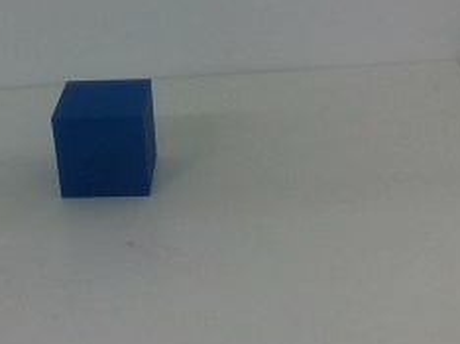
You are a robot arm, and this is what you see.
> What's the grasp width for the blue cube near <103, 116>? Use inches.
2.1 in, roughly.
